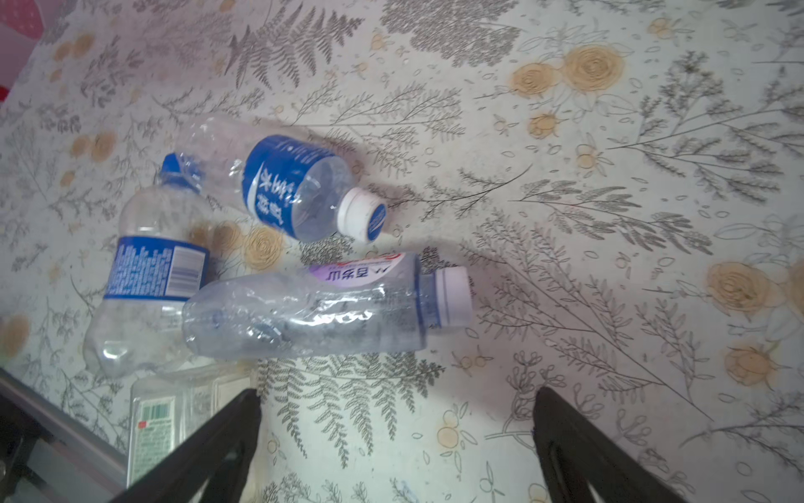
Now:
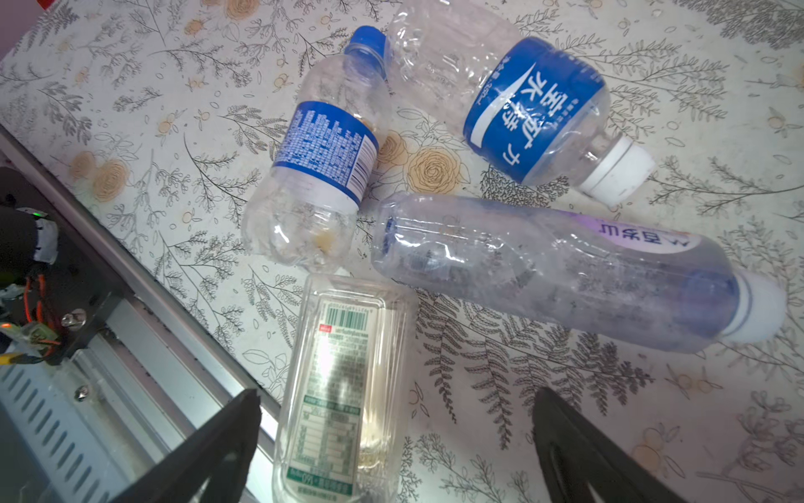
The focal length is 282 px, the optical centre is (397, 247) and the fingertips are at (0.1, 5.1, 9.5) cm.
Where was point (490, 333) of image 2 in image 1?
[322, 371]
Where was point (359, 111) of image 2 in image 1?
[171, 226]
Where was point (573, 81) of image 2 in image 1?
[289, 168]
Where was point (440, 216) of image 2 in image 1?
[216, 304]
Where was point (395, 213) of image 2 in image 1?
[190, 309]
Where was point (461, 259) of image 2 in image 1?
[237, 332]
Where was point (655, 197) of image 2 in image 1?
[425, 214]
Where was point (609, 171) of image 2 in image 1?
[343, 222]
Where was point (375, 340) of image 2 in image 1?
[177, 422]
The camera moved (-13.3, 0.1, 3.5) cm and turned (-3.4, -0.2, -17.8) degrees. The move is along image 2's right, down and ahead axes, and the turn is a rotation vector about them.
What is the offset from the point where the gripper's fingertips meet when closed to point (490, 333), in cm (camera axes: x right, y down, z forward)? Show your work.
Same point in image 1: (322, 371)
Lens distortion: small
Corrected for the turn = (322, 371) rotated by (3.4, 0.2, 17.8) degrees = (294, 324)
Disparity in x = 294 - 490 = -196 px
Pixels from centre = 294 - 397 = -103 px
Depth = (focal length × move right - pixels from centre × move ahead) / disparity = (282 × (-13.3) - (-103) × 3.5) / (-196) = (-3750.6 - (-360.5)) / (-196) = -3390.1 / (-196) = 17.3 cm
Right of the camera ≈ 5.8 cm
Down from the camera ≈ 5.0 cm
Offset = (right, down, depth) - fingertips = (5.8, 5.0, 17.3) - (0.1, 5.1, 9.5) = (5.7, -0.1, 7.8) cm
If I closed now, would that point be between the fingertips? no
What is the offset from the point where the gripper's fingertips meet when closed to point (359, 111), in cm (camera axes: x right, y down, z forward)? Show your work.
Same point in image 1: (171, 226)
Lens distortion: small
Corrected for the turn = (171, 226) rotated by (3.4, 0.2, 17.8) degrees = (190, 141)
Disparity in x = 190 - 359 = -169 px
Pixels from centre = 190 - 397 = -207 px
Depth = (focal length × move right - pixels from centre × move ahead) / disparity = (282 × (-13.3) - (-207) × 3.5) / (-169) = (-3750.6 - (-724.5)) / (-169) = -3026.1 / (-169) = 17.9 cm
Right of the camera ≈ -2.4 cm
Down from the camera ≈ -8.0 cm
Offset = (right, down, depth) - fingertips = (-2.4, -8.0, 17.9) - (0.1, 5.1, 9.5) = (-2.5, -13.1, 8.4) cm
If I closed now, would that point be between the fingertips? no
